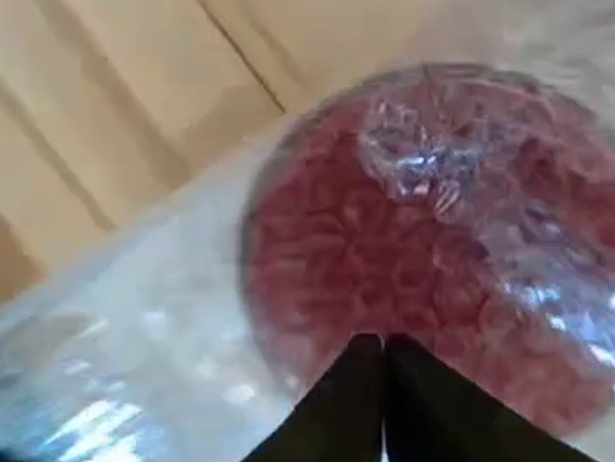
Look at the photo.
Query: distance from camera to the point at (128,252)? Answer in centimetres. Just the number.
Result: 24.5
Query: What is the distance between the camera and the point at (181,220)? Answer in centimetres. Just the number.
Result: 23.6
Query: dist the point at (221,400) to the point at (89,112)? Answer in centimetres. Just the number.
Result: 13.3
